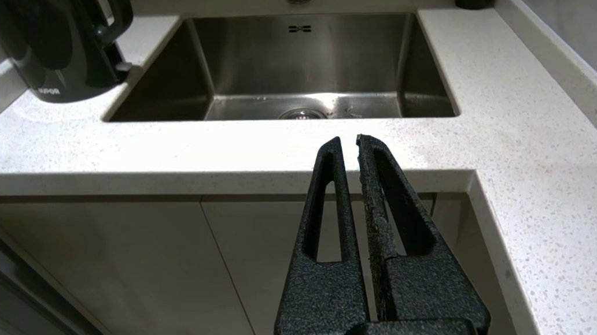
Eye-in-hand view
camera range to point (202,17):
78.9 cm
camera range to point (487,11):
69.5 cm
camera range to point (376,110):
84.8 cm
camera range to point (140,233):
55.6 cm
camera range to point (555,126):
44.3 cm
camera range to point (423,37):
66.4 cm
